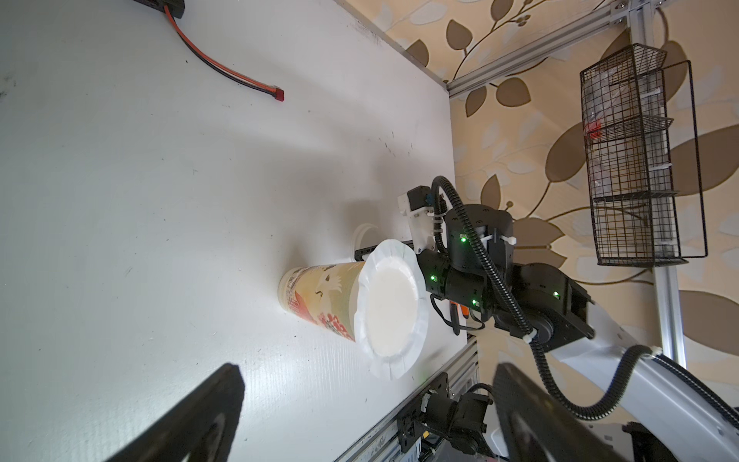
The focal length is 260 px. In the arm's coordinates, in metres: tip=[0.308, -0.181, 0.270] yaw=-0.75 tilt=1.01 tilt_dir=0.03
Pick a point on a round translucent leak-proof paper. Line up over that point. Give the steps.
Round translucent leak-proof paper: pixel (391, 316)
Spot straight below the gripper: (181, 312)
Error right in the image ≈ 0.122 m
Error up in the image ≈ -0.001 m
Image right, in the arm's axes = (cos(yaw), sin(yaw)) = (cos(-0.75), sin(-0.75)) = (0.732, -0.682)
Image up, in the arm's axes = (-sin(yaw), cos(yaw)) = (0.682, 0.732)
Move = error right × image right + error up × image up = 0.122 × (0.732, -0.682) + (-0.001) × (0.682, 0.732) = (0.089, -0.084) m
Target = tip + move = (0.308, -0.181) + (0.089, -0.084) = (0.397, -0.265) m
Distance to move = √(0.089² + (-0.084)²) = 0.122 m
Lined up before the move (within 0.02 m)? 0.122 ≥ 0.02, so no
